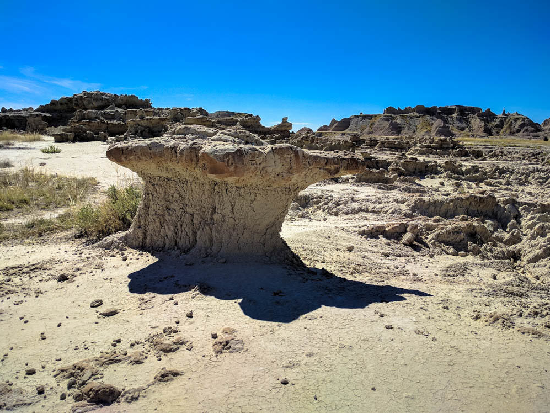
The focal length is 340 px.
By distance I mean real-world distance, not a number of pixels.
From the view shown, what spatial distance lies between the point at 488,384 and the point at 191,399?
153 cm

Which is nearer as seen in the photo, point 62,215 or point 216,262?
point 216,262

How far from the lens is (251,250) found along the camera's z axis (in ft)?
11.9

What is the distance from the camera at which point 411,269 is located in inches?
167

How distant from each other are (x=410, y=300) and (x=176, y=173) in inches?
103

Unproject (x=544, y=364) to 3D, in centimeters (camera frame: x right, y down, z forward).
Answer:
(156, 91, 198)

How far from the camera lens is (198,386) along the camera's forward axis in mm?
1775

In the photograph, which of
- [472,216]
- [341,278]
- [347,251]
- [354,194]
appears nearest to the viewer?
[341,278]

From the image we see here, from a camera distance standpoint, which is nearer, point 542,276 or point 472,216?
point 542,276

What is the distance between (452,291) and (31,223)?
17.6ft

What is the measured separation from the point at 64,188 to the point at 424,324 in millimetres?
7147

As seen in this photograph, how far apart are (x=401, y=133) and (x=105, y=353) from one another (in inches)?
2328

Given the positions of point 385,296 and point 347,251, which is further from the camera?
point 347,251

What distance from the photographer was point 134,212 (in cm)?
470

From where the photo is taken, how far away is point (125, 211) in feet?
15.3

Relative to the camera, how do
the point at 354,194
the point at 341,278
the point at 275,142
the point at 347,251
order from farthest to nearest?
1. the point at 275,142
2. the point at 354,194
3. the point at 347,251
4. the point at 341,278

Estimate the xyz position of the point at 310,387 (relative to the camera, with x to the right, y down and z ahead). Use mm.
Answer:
(184, 926, 1750)

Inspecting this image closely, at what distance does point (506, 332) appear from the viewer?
2.35m

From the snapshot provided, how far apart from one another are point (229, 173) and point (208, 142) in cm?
47

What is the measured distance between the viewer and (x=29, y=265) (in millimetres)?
3559

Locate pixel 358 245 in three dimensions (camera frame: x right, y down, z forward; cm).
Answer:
(120, 56, 492)

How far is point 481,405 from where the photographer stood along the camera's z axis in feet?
5.35

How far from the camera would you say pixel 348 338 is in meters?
2.16
